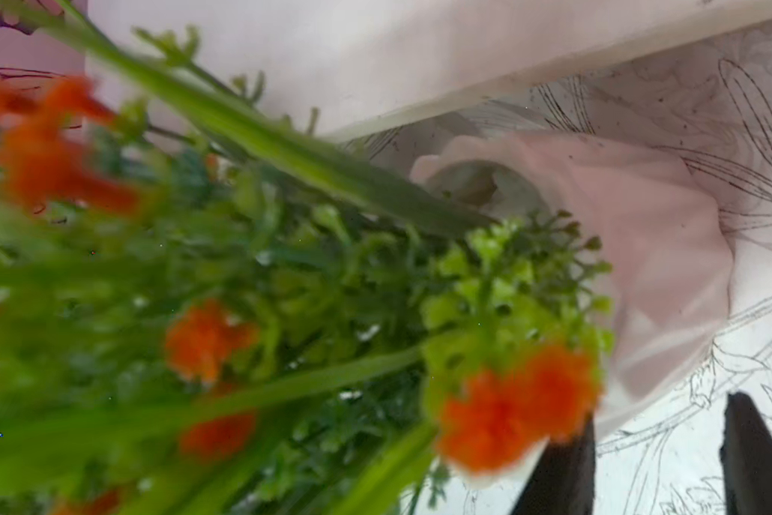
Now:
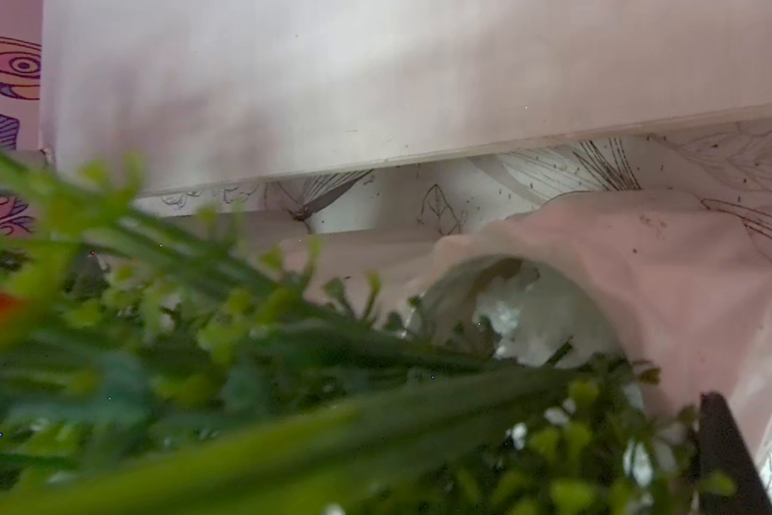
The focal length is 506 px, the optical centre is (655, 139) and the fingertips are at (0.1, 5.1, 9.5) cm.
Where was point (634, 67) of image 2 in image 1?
[567, 13]
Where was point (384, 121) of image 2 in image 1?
[378, 85]
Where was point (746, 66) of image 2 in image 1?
[645, 0]
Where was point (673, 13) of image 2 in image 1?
out of view
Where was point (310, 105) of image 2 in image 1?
[316, 81]
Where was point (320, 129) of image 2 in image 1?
[324, 100]
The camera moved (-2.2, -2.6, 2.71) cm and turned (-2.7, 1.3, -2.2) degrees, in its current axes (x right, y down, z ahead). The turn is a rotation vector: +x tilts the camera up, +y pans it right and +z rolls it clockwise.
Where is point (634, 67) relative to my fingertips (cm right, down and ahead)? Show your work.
Same point in image 1: (567, 13)
Lens distortion: small
With the camera's turn undone = (567, 13) rotated by (2.7, -1.3, 2.2) degrees = (559, -17)
Shift in y = -17 - 67 = -84 px
Pixels from centre = -17 - 139 = -156 px
Depth = (focal length * move down - pixels from centre * move ahead) / shift = (506 * (-2.6) - (-156) * 2.71) / (-84) = (-1315.6 - (-422.76)) / (-84) = -892.84 / (-84) = 10.6 cm
Right of the camera = (x - centre x) * depth / focal length = (634 - 655) * 10.6 / 506 = -0.4 cm
Down from the camera = (y - centre y) * depth / focal length = (67 - 139) * 10.6 / 506 = -1.5 cm
From the fingertips = (right, down, depth) - fingertips = (-0.4, -1.5, 10.6) - (0.1, 5.1, 9.5) = (-0.5, -6.6, 1.1) cm
Between the fingers? no
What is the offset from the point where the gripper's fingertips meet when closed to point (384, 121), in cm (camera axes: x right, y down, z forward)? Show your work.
Same point in image 1: (378, 85)
Lens distortion: small
With the camera's turn undone = (378, 85) rotated by (2.7, -1.3, 2.2) degrees = (364, 49)
Shift in y = 49 - 121 = -72 px
Pixels from centre = 49 - 139 = -90 px
Depth = (focal length * move down - pixels from centre * move ahead) / shift = (506 * (-2.6) - (-90) * 2.71) / (-72) = (-1315.6 - (-243.9)) / (-72) = -1071.7 / (-72) = 14.9 cm
Right of the camera = (x - centre x) * depth / focal length = (384 - 655) * 14.9 / 506 = -8.0 cm
Down from the camera = (y - centre y) * depth / focal length = (121 - 139) * 14.9 / 506 = -0.5 cm
From the fingertips = (right, down, depth) - fingertips = (-8.0, -0.5, 14.9) - (0.1, 5.1, 9.5) = (-8.1, -5.6, 5.4) cm
Between the fingers? no
